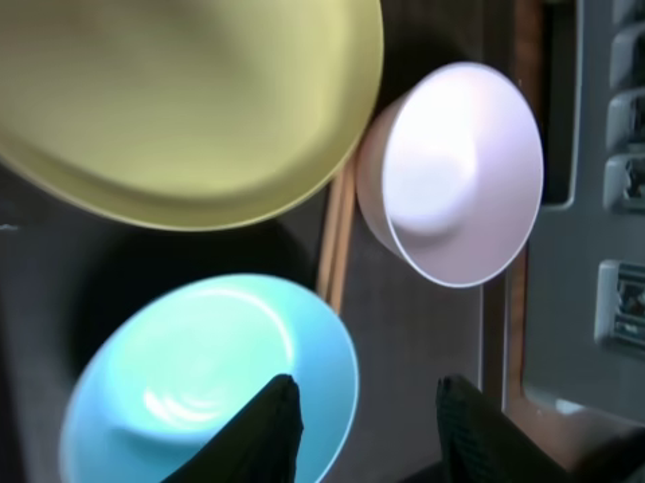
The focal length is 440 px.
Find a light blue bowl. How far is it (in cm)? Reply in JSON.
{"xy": [237, 329], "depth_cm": 22.2}
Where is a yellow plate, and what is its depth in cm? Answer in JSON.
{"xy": [175, 109], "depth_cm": 19.6}
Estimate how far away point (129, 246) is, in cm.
19.5
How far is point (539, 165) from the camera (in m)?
0.260
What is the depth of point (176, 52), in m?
0.195
